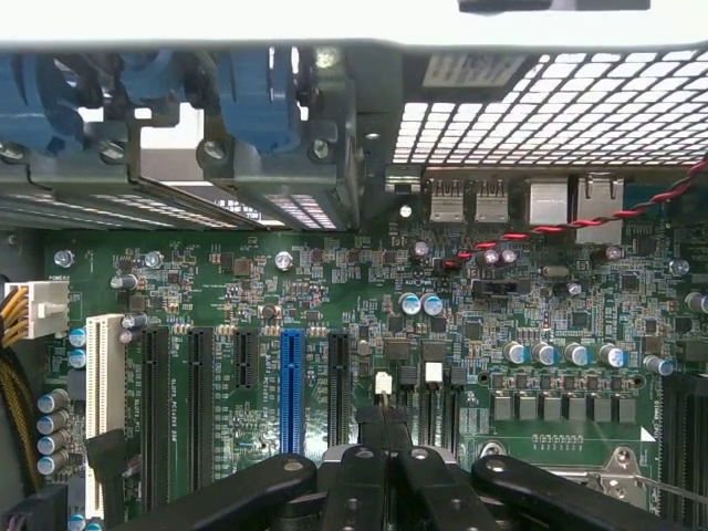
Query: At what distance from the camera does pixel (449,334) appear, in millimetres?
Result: Roughly 190 millimetres from the viewpoint.
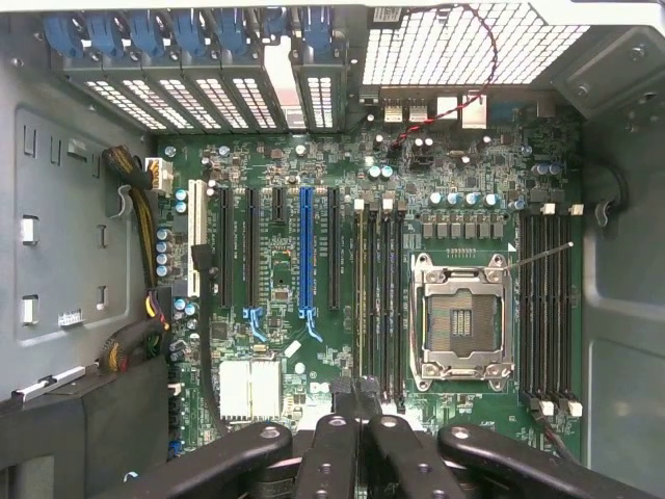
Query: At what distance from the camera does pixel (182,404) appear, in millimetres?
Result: Roughly 311 millimetres from the viewpoint.
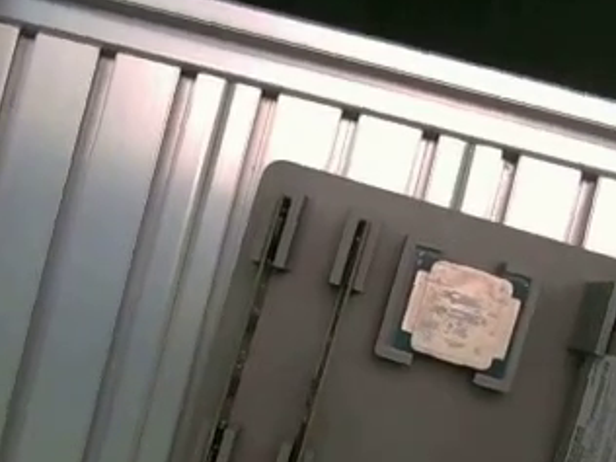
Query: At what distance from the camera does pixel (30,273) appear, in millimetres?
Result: Roughly 373 millimetres from the viewpoint.
